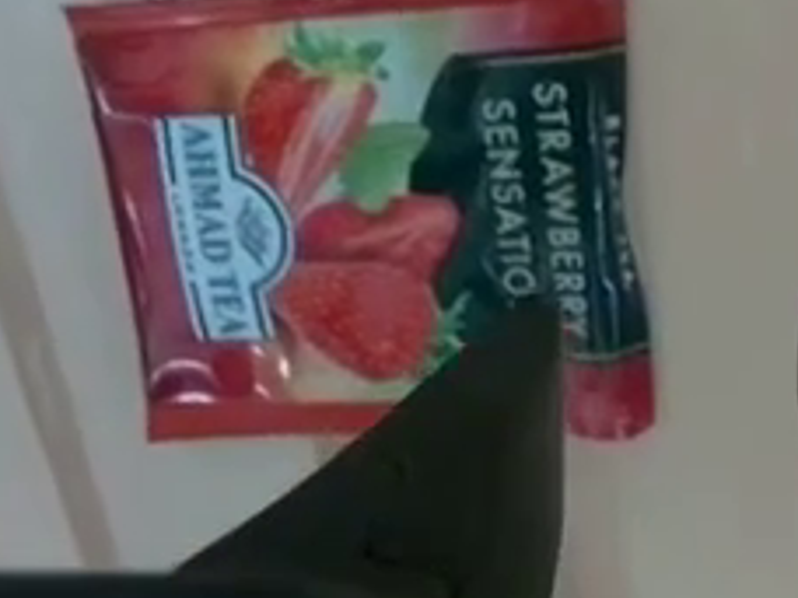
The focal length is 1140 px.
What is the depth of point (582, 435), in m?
0.16
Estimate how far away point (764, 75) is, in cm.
14.7
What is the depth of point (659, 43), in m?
0.15
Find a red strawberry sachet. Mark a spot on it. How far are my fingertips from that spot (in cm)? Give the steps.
Where the fingertips would meet: at (685, 332), depth ~ 10.9 cm
Red strawberry sachet: at (355, 131), depth ~ 15.0 cm
Forward = object depth - fingertip depth = 15.0 - 10.9 = 4.1 cm
Right of the fingertips ~ -3.9 cm
Down from the fingertips ~ -2.0 cm
Distance = sqrt(forward**2 + right**2 + down**2) = sqrt(4.1**2 + (-3.9)**2 + (-2.0)**2) = 6.0 cm
